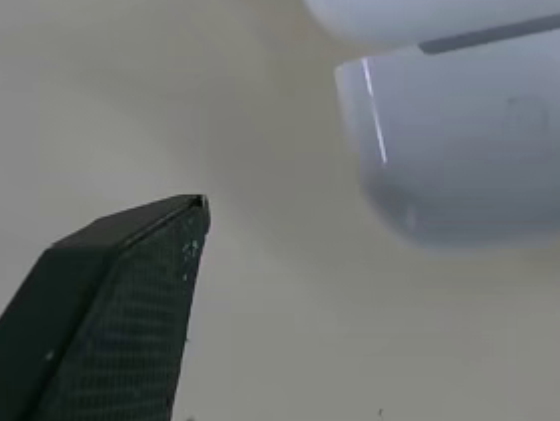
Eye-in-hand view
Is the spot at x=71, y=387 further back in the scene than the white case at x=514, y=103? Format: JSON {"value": false}
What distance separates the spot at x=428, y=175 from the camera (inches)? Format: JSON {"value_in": 3.8}
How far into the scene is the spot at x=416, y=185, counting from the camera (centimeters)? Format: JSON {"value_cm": 9.8}
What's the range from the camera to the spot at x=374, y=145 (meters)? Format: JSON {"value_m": 0.100}
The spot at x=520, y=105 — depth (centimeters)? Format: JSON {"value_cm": 9.1}
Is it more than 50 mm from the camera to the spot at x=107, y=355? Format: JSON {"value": true}
